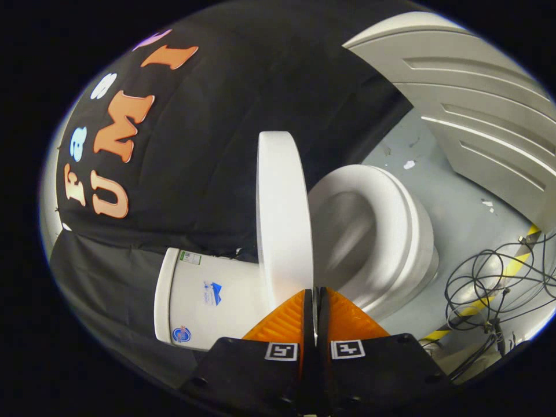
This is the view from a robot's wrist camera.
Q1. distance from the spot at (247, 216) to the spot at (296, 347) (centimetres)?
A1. Roughly 102.8 centimetres in a straight line.

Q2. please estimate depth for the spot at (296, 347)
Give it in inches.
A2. 2.4 inches or so.

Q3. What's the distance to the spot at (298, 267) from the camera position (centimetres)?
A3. About 13.2 centimetres from the camera.

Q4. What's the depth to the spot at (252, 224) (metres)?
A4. It's 1.112 metres away.

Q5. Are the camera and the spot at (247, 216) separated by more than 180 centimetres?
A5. No.

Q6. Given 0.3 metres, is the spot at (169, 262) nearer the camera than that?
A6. No.

